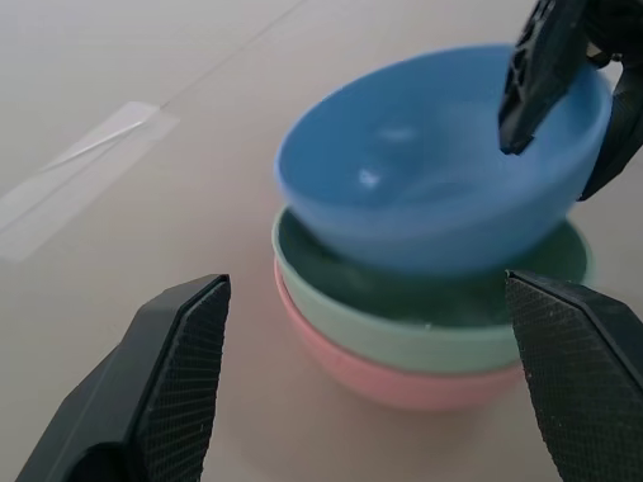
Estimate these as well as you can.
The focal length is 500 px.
Which is nearer in depth, the spot at pixel (198, 29) or the spot at pixel (175, 228)? -> The spot at pixel (175, 228).
farther from camera: the spot at pixel (194, 160) than the spot at pixel (576, 147)? (Y/N) -> Y.
Compute the depth of the spot at pixel (608, 109) in camera coordinates. Round it. -> 18 centimeters.
What's the depth of the spot at pixel (538, 231) in this frame? Round it. -> 18 centimeters.
What depth does the camera see the spot at pixel (155, 85) at? Round it. -> 44 centimeters.
The spot at pixel (194, 160) is how far from the spot at pixel (198, 29)? Round it. -> 23 centimeters.
